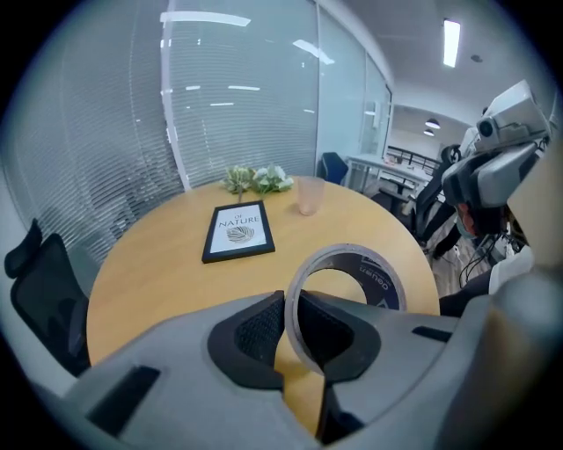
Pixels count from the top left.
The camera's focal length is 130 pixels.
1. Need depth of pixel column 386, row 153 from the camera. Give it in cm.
around 204.0 cm
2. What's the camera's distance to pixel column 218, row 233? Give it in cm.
around 30.3 cm
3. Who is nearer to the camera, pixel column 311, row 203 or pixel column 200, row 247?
pixel column 200, row 247
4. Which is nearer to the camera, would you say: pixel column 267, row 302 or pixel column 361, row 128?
pixel column 267, row 302
